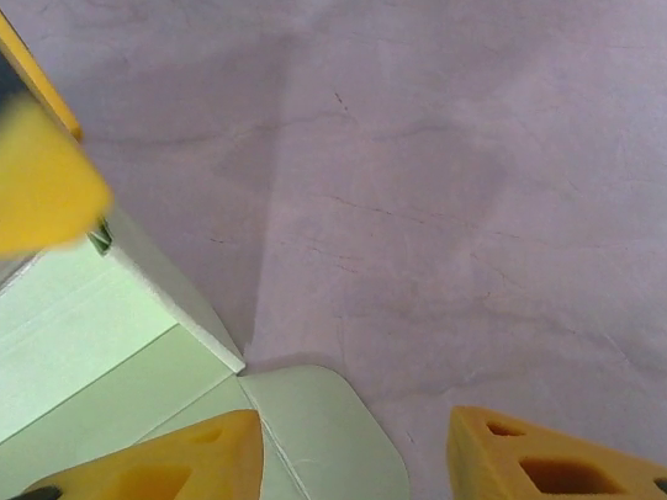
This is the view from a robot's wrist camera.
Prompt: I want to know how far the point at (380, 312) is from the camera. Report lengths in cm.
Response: 21.7 cm

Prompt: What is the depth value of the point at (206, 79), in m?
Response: 0.323 m

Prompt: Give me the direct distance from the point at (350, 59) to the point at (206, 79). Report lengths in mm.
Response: 97 mm

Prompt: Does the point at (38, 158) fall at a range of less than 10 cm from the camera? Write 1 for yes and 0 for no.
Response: 1

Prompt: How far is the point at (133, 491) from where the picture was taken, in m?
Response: 0.073 m

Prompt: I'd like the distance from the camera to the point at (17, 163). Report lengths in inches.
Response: 3.2 in

